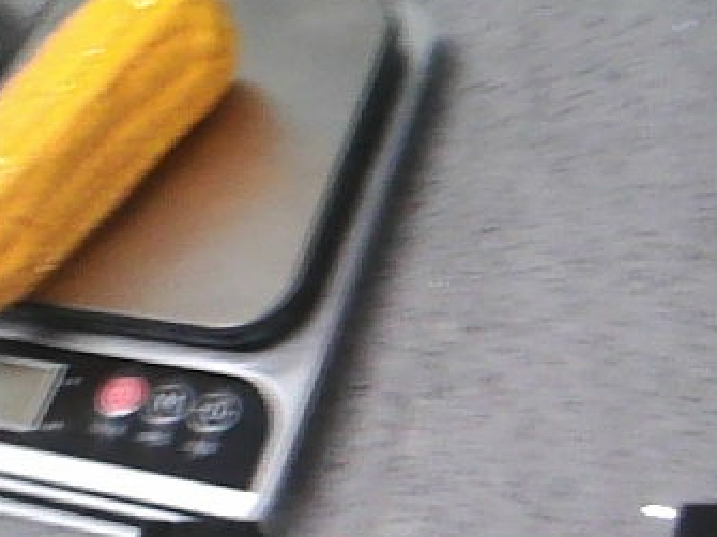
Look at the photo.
[INFO] the spot at (159,223) distance to camera: 0.324 meters.
[INFO] the spot at (16,375) observed depth: 0.321 meters.
[INFO] depth reading for the spot at (255,165): 0.326 meters.
[INFO] the spot at (294,516) camera depth: 0.294 meters.
[INFO] the spot at (548,172) distance from lens: 0.343 meters.
[INFO] range to the spot at (80,396): 0.311 meters.
